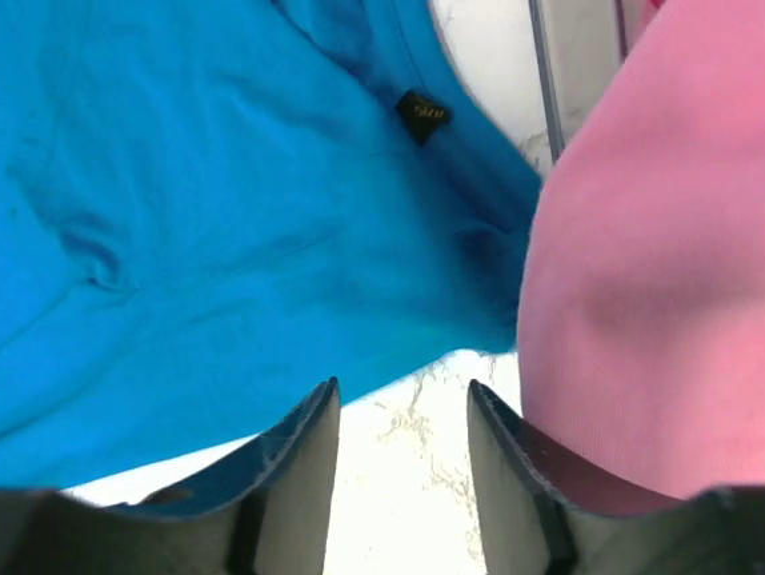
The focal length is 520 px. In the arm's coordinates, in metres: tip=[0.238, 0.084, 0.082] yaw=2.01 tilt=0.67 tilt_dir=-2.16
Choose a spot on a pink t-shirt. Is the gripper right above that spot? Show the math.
Pink t-shirt: pixel (680, 310)
Spot straight below the gripper: (467, 326)
Gap right in the picture ≈ 0.069 m
Gap up in the picture ≈ 0.027 m
Picture right, in the arm's axes = (cos(yaw), sin(yaw)) = (cos(2.01), sin(2.01)) = (-0.425, 0.905)
Picture up, in the arm's axes = (-sin(yaw), cos(yaw)) = (-0.905, -0.425)
Move = gap right × picture right + gap up × picture up = 0.069 × (-0.425, 0.905) + 0.027 × (-0.905, -0.425) = (-0.054, 0.051) m
Target = tip + move = (0.238, 0.084) + (-0.054, 0.051) = (0.184, 0.135) m
Distance to move = √((-0.054)² + 0.051²) = 0.074 m
Lined up (within 0.02 m)? 0.074 ≥ 0.02, so no
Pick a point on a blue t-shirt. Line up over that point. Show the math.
Blue t-shirt: pixel (223, 226)
Spot straight below the gripper: (467, 326)
Gap right in the picture ≈ -0.117 m
Gap up in the picture ≈ 0.035 m
Picture right, in the arm's axes = (cos(yaw), sin(yaw)) = (cos(2.01), sin(2.01)) = (-0.425, 0.905)
Picture up, in the arm's axes = (-sin(yaw), cos(yaw)) = (-0.905, -0.425)
Move = gap right × picture right + gap up × picture up = -0.117 × (-0.425, 0.905) + 0.035 × (-0.905, -0.425) = (0.018, -0.121) m
Target = tip + move = (0.238, 0.084) + (0.018, -0.121) = (0.256, -0.037) m
Distance to move = √(0.018² + (-0.121)²) = 0.122 m
Lined up before moving (within 0.02 m)? 0.122 ≥ 0.02, so no
